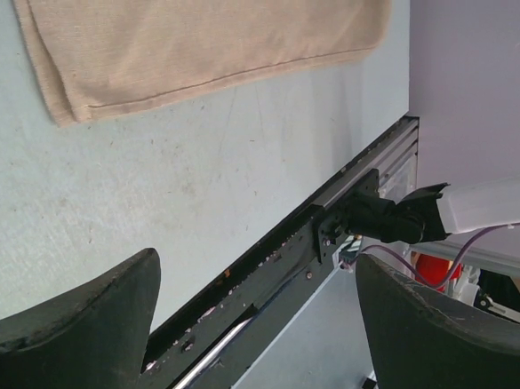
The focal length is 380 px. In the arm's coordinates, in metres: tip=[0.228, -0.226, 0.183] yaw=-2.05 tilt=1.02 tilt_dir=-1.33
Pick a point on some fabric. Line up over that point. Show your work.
Fabric: pixel (129, 55)
Spot straight below the gripper: (56, 196)
Gap right in the picture ≈ 0.064 m
Gap up in the picture ≈ 0.093 m
Picture right, in the arm's axes = (cos(yaw), sin(yaw)) = (cos(-2.05), sin(-2.05)) = (-0.461, -0.887)
Picture up, in the arm's axes = (-sin(yaw), cos(yaw)) = (0.887, -0.461)
Move = gap right * picture right + gap up * picture up = 0.064 * (-0.461, -0.887) + 0.093 * (0.887, -0.461) = (0.053, -0.100) m
New position = tip + move = (0.228, -0.226) + (0.053, -0.100) = (0.281, -0.326) m
Distance to move = sqrt(0.053^2 + (-0.100)^2) = 0.113 m
Lined up before moving (within 0.02 m)? 0.113 >= 0.02, so no
